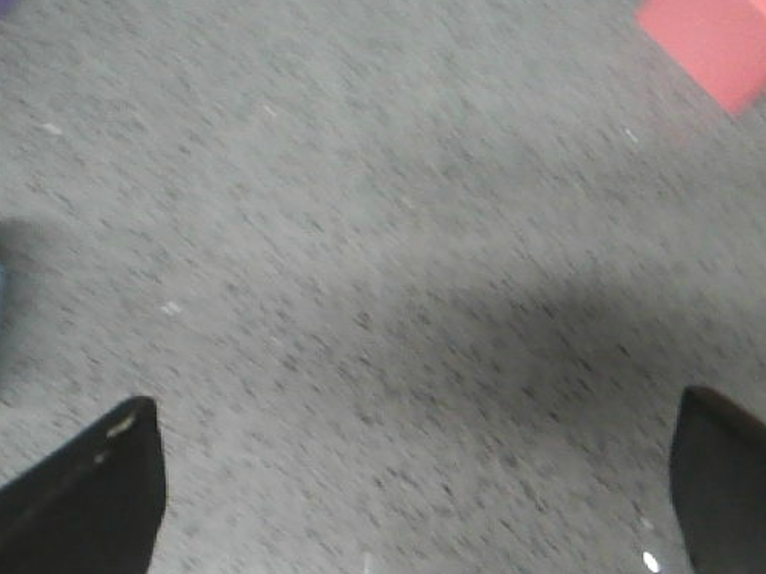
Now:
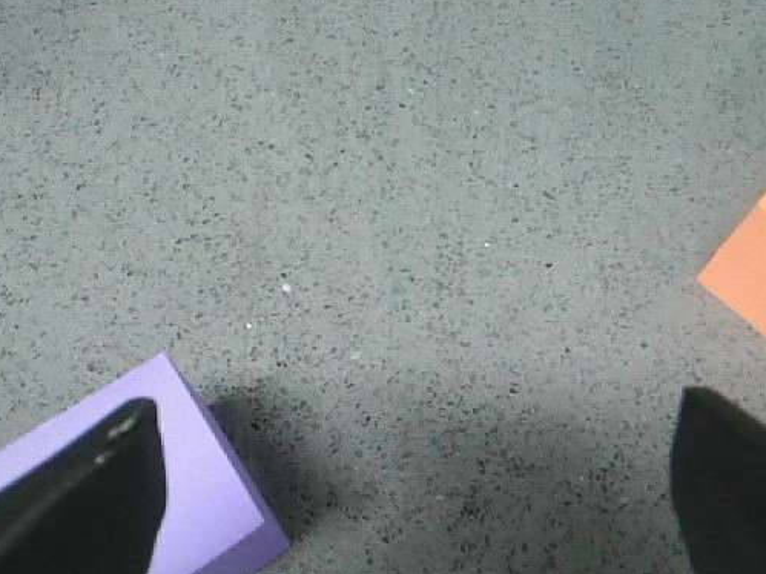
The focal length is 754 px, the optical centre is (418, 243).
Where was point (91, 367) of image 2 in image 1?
out of view
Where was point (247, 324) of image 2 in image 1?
out of view
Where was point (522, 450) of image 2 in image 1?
out of view
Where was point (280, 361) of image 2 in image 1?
out of view
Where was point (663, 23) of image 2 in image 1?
out of view
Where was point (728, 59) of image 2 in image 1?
out of view
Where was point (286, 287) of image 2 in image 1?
out of view
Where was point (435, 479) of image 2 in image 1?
out of view
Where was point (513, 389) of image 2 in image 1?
out of view
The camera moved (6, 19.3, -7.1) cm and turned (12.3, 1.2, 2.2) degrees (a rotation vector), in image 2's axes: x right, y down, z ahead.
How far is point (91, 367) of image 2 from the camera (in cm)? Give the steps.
In image 1: out of view, so can't triangulate
Depth ≈ 28.5 cm
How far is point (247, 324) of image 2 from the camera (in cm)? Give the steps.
In image 1: out of view, so can't triangulate
Depth ≈ 29.5 cm
